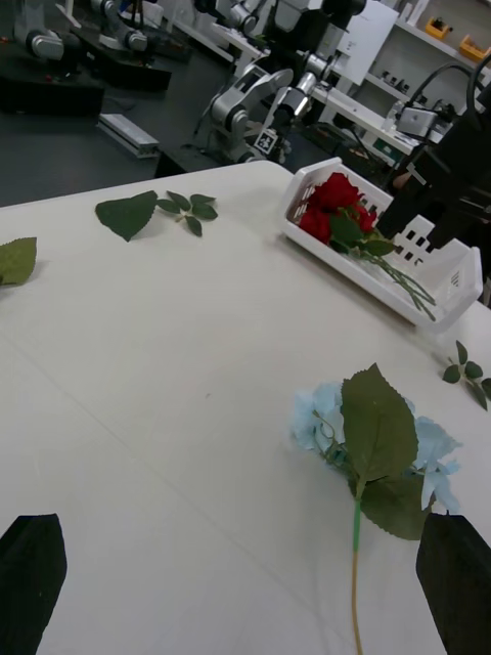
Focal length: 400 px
Please work out how wide the rose at (338,189) is. Measure in mm.
69 millimeters

Which object, the thin stem at (357,504) or the rose at (338,189), has more distance to the camera?
the rose

